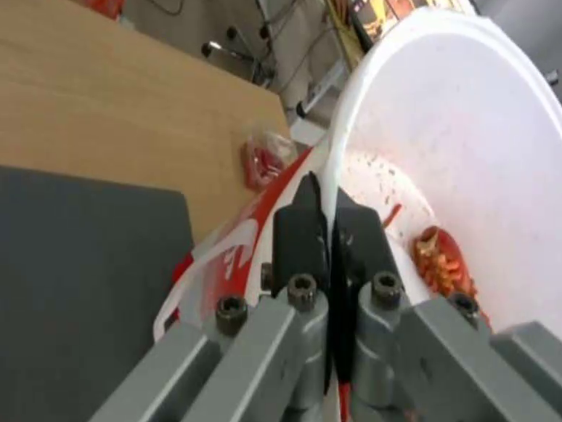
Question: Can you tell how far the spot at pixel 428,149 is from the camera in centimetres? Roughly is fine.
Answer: Along the camera's viewing axis, the spot at pixel 428,149 is 22 cm out.

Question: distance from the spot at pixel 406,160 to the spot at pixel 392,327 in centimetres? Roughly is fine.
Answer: The spot at pixel 406,160 and the spot at pixel 392,327 are 15 cm apart.

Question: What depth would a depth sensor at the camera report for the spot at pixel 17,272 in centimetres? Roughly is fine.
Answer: The distance from the camera to the spot at pixel 17,272 comes out to 39 cm.

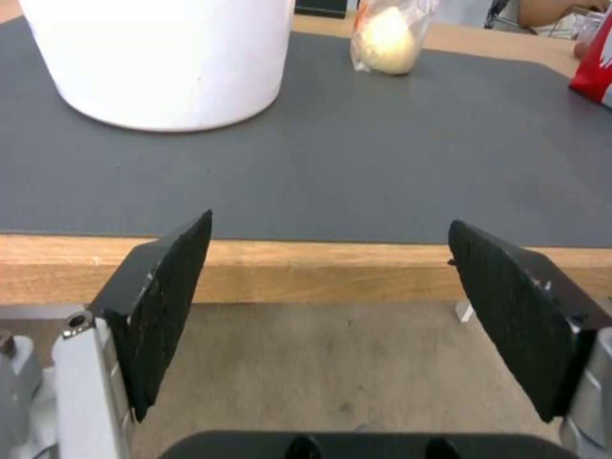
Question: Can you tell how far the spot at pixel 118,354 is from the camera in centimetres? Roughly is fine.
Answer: Along the camera's viewing axis, the spot at pixel 118,354 is 8 cm out.

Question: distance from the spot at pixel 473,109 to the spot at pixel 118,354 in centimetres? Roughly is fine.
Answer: The spot at pixel 473,109 and the spot at pixel 118,354 are 37 cm apart.

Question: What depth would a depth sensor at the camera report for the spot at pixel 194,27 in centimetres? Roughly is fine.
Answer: The distance from the camera to the spot at pixel 194,27 comes out to 18 cm.

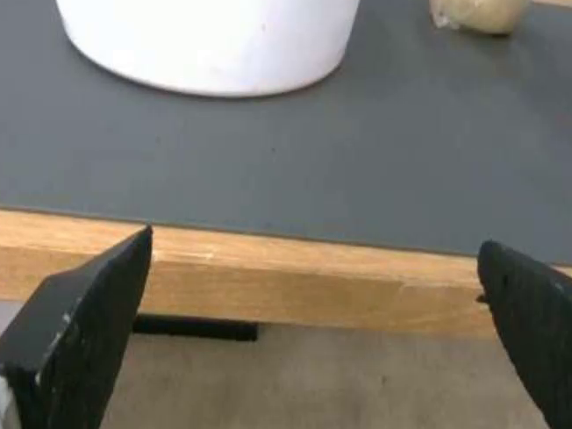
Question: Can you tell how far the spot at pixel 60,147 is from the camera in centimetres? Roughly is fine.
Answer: Along the camera's viewing axis, the spot at pixel 60,147 is 19 cm out.

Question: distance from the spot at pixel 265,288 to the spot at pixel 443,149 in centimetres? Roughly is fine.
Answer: The spot at pixel 265,288 and the spot at pixel 443,149 are 13 cm apart.

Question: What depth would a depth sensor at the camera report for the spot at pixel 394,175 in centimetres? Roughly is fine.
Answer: The distance from the camera to the spot at pixel 394,175 comes out to 21 cm.

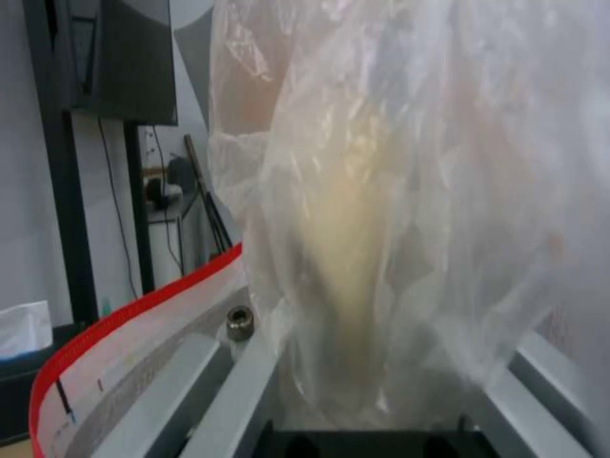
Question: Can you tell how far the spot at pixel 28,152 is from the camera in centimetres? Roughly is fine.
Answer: Along the camera's viewing axis, the spot at pixel 28,152 is 66 cm out.

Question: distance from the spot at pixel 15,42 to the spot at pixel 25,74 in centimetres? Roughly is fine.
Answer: The spot at pixel 15,42 and the spot at pixel 25,74 are 5 cm apart.

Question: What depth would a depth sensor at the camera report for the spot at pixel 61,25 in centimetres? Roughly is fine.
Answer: The distance from the camera to the spot at pixel 61,25 comes out to 59 cm.

